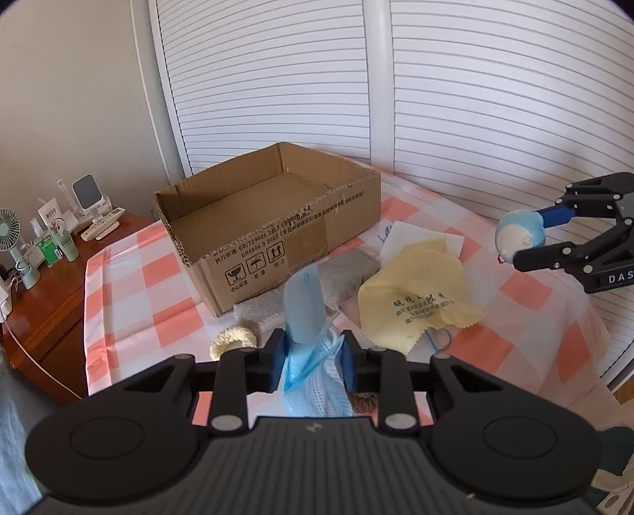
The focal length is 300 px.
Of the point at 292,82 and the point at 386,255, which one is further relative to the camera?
the point at 292,82

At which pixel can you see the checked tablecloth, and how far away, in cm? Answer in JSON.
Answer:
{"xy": [131, 313], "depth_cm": 31.5}

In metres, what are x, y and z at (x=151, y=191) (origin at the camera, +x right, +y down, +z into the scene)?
(-0.591, -0.277, 0.944)

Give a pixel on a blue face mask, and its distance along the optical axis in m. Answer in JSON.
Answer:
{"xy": [307, 317], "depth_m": 0.148}

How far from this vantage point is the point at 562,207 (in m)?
0.185

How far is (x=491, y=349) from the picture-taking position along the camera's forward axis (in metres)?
0.231

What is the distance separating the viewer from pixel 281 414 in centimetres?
21.9

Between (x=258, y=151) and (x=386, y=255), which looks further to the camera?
(x=258, y=151)

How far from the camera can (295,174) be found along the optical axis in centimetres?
52.6

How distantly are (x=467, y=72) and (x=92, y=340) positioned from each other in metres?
0.676

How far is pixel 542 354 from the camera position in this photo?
211mm

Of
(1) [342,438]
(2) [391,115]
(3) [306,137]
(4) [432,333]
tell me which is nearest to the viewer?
(1) [342,438]

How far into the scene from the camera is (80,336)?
460mm

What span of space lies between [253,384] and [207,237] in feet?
1.098

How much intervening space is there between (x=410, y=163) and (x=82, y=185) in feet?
2.480

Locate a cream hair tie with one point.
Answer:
(234, 341)

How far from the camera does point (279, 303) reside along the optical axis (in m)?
0.292

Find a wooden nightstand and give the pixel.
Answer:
(44, 285)

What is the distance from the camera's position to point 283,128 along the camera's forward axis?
0.680 m

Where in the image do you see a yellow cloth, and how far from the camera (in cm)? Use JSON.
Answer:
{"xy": [416, 301], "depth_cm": 26.1}

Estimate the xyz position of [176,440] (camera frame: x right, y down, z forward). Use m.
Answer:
(-0.029, 0.037, 0.050)

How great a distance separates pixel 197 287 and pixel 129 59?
3.081ft
